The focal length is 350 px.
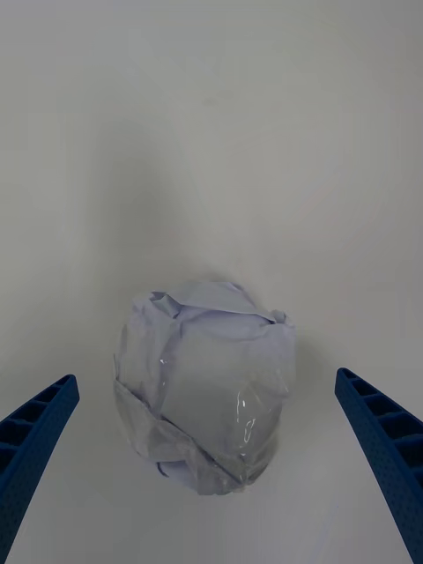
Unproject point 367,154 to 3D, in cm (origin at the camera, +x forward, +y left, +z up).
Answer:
(18.9, -8.7, 7.1)

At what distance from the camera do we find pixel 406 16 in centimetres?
20.8

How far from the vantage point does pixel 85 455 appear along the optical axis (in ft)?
0.499

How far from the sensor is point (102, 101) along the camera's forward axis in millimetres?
187

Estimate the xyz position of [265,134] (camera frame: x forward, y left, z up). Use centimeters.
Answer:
(18.8, -3.0, 8.2)

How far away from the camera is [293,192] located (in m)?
0.182

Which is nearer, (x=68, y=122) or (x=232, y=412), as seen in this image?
(x=232, y=412)

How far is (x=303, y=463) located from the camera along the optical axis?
157 mm

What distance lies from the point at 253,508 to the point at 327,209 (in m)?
0.148

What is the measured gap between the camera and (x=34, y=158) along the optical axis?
17.9 centimetres

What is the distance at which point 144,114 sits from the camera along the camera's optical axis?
0.187 metres

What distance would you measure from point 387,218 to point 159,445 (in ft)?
0.514

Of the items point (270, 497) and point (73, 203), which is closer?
point (270, 497)

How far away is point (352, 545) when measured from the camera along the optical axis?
15.4 cm

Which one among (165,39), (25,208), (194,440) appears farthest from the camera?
(165,39)

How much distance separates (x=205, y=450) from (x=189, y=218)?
0.358 ft

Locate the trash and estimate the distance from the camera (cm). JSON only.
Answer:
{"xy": [203, 388], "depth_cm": 11.4}

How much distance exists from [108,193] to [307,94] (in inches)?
4.91
